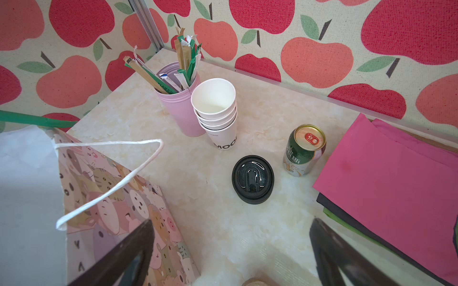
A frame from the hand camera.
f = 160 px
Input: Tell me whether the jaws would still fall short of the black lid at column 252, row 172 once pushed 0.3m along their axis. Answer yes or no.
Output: No
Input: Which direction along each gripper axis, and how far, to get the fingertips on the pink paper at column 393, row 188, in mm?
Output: Right by 296mm / down by 122mm / forward by 154mm
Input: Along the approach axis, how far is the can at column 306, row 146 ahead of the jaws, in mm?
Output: 183mm
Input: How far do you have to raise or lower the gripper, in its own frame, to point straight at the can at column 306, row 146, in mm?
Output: Down by 56mm
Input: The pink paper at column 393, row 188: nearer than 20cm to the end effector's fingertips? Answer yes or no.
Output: No
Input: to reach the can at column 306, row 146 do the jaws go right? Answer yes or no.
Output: Yes
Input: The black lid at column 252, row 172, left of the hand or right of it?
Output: Right
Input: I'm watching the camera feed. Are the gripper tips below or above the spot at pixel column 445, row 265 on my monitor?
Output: Above
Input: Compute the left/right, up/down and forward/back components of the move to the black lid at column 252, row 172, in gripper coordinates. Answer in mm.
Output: Right by 45mm / down by 122mm / forward by 201mm
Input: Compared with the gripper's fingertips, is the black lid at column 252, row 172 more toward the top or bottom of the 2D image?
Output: Top
